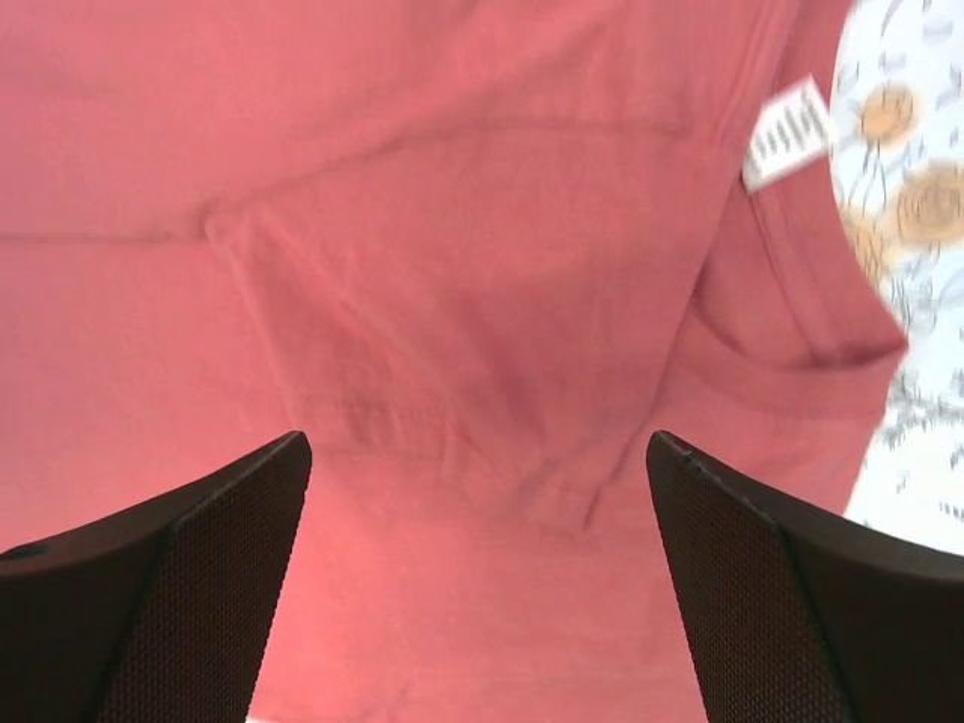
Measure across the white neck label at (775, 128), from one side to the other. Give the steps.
Actual size ≈ 2.7 cm
Edge pixels: (763, 107), (799, 168)
Apparent size = √((799 - 763)² + (168 - 107)²) = 71 px
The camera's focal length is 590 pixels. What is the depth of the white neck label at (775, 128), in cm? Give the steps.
Depth = focal length × actual size / apparent size = 590 × 2.7 / 71 = 22.4 cm
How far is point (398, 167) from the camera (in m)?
0.256
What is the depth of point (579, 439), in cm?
26.0
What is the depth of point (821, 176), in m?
0.223
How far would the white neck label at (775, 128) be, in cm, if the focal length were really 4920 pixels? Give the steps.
Depth = focal length × actual size / apparent size = 4920 × 2.7 / 71 = 187.1 cm
